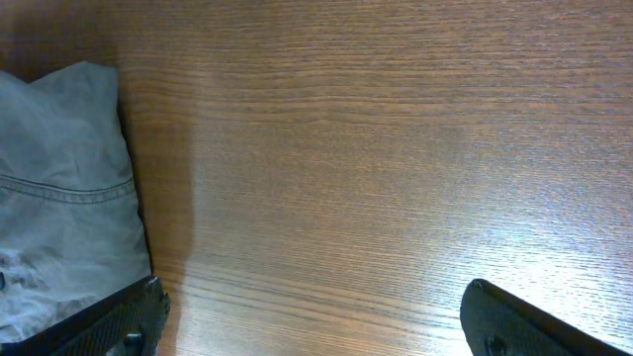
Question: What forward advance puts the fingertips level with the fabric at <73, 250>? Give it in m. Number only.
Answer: 0.135

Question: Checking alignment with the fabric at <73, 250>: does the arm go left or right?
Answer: left

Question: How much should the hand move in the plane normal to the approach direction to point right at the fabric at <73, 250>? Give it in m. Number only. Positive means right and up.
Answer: -0.194, -0.089

